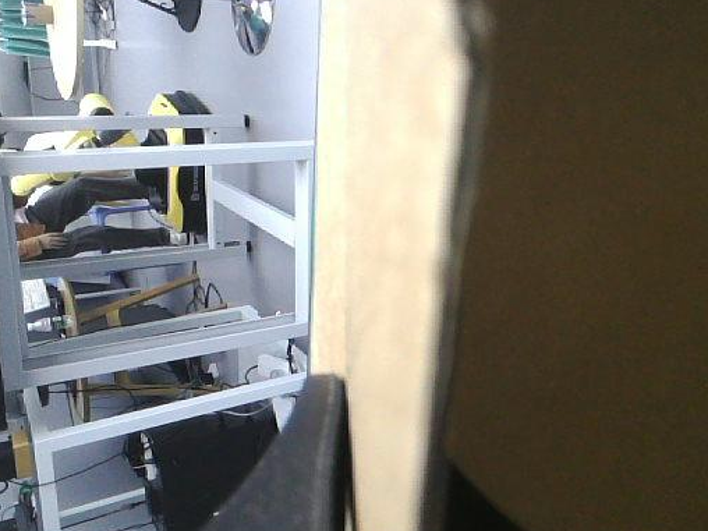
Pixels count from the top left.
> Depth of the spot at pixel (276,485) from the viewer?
Approx. 8.3 cm.
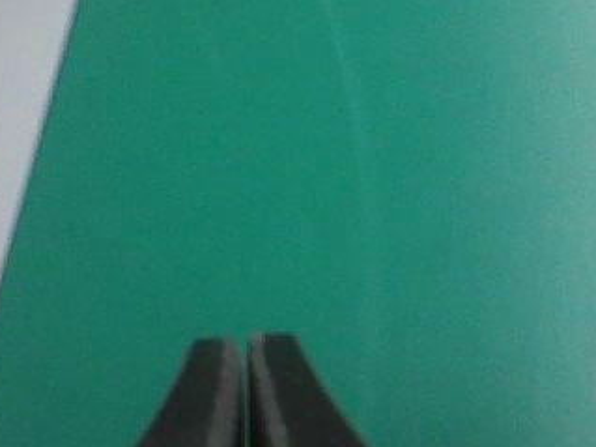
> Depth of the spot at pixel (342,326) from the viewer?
Approx. 39.4 cm.
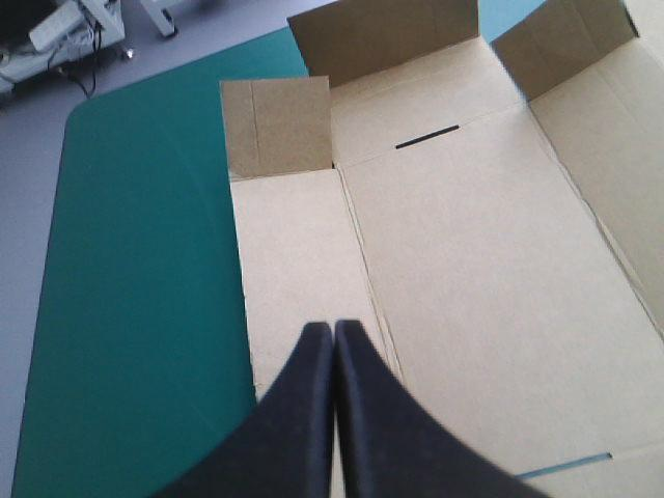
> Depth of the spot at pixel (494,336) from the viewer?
Approx. 37.0 cm.
